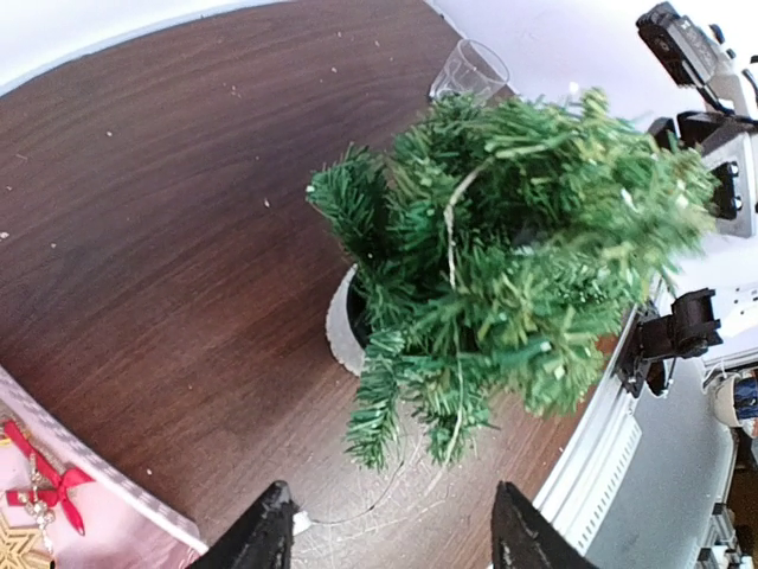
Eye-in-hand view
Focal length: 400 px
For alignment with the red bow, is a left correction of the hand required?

Yes

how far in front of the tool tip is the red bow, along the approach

The forward offset of the red bow from the gripper's fingertips along the gripper's axis is 6.9 cm.

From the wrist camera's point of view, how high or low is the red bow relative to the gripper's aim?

To line the gripper up with the red bow in its own frame, it must move 11.7 cm down.

